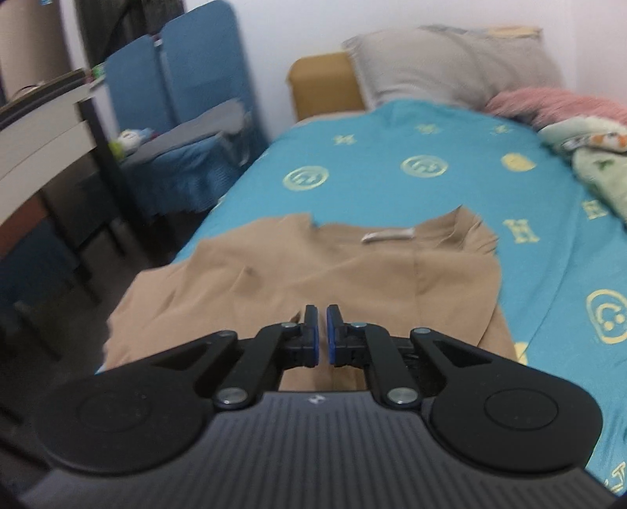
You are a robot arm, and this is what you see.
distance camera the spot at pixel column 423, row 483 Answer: 3.2 centimetres.
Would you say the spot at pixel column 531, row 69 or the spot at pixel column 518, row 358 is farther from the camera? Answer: It's the spot at pixel column 531, row 69.
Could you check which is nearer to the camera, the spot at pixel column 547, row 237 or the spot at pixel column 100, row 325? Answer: Closer: the spot at pixel column 547, row 237
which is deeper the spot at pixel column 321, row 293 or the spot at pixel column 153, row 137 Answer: Looks like the spot at pixel column 153, row 137.
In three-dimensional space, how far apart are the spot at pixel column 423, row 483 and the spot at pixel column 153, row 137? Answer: ~136.5 centimetres
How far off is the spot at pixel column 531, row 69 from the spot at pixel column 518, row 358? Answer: They're about 85.3 centimetres apart.
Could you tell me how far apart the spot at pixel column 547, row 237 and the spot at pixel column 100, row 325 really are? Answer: I get 128.5 centimetres.
